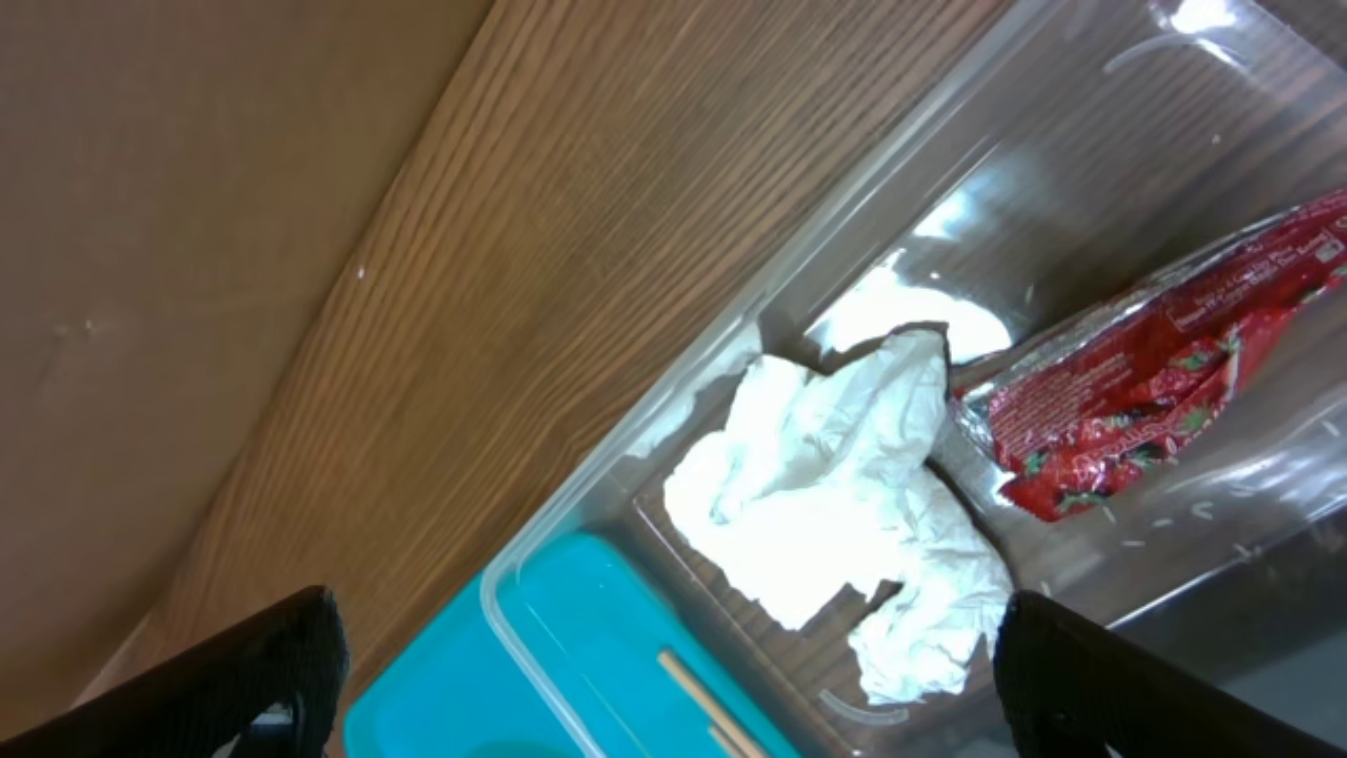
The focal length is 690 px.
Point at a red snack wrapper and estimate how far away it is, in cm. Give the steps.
Position in the image: (1120, 386)
Edge pixels: (1139, 284), (1216, 415)
Size in the image = sqrt((1216 - 1139)^2 + (415 - 284)^2) = 152 px
Actual size: about 4.5 cm
Distance = focal length * actual size / size in the image = 690 * 4.5 / 152 = 20.4 cm
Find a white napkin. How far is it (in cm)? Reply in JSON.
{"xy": [807, 502], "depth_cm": 26.0}
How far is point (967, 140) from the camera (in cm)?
23.8
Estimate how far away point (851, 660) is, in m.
0.300
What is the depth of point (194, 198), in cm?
27.6
